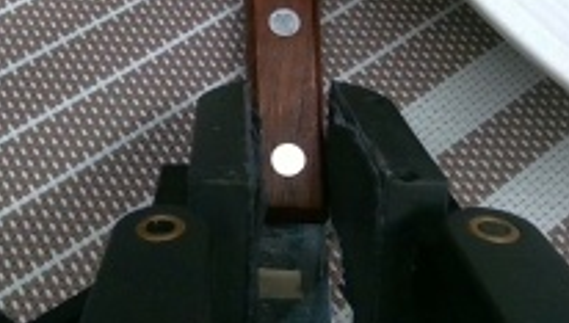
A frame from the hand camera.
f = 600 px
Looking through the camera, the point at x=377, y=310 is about 78 millimeters away.
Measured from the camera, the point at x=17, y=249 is 105 millimeters away.
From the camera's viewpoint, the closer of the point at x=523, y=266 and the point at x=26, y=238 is the point at x=523, y=266.
